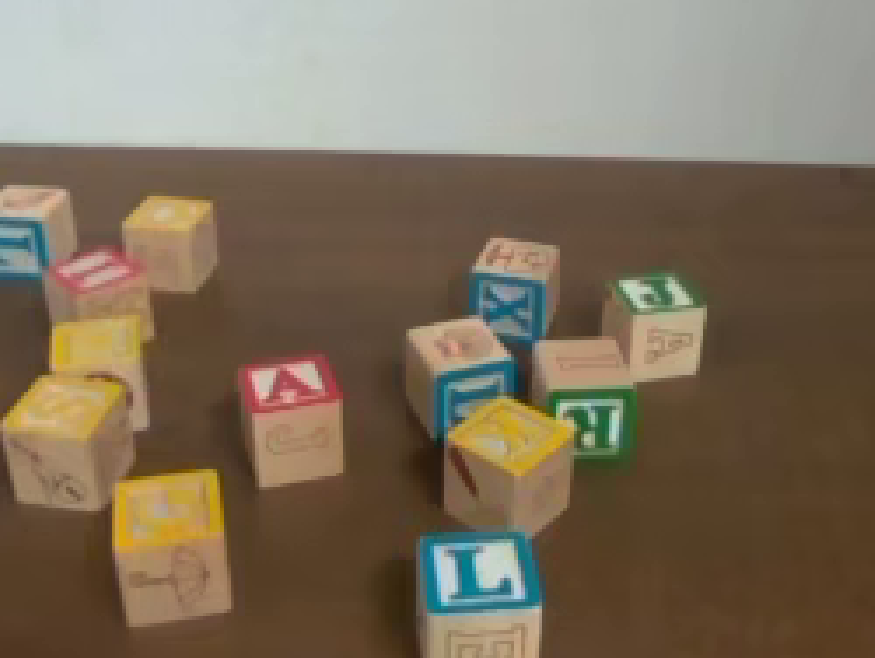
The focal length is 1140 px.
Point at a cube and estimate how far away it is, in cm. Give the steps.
Location: (474, 568)
Endpoints: (421, 612), (540, 612)
Size in the image = 540 - 421 = 119 px
Physical size ~ 3.1 cm
Distance from the camera = focal length * physical size / size in the image = 1140 * 3.1 / 119 = 29.7 cm
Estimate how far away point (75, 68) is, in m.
0.615
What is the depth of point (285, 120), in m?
0.627
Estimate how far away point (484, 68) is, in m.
0.607
